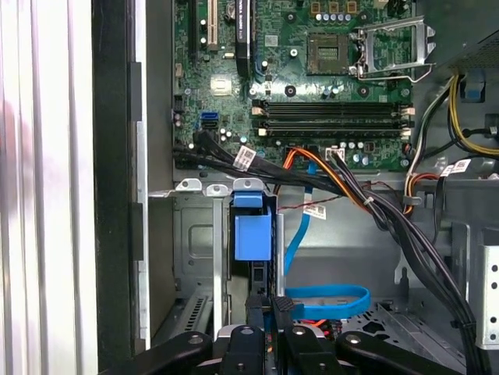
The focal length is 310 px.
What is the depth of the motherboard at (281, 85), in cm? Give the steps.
True size ≈ 24.5 cm
Edges: (175, 85), (412, 85)
Size in pixels = 412 - 175 = 237 px
Depth = focal length · true size / size in pixels = 310 · 24.5 / 237 = 32.0 cm
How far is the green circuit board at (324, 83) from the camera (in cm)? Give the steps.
True size ≈ 24.5 cm
Edges: (174, 82), (411, 85)
Size in pixels = √((411 - 174)² + (85 - 82)²) = 237 px
Depth = focal length · true size / size in pixels = 310 · 24.5 / 237 = 32.0 cm
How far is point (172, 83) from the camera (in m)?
0.318
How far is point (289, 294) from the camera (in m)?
0.239
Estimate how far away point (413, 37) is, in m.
0.310
